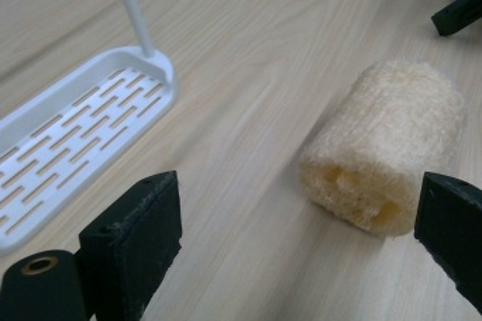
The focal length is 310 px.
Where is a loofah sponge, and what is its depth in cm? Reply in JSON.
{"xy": [386, 140], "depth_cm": 12.5}
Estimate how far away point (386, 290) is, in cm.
15.1
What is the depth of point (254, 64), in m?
0.238
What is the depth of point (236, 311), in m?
0.144
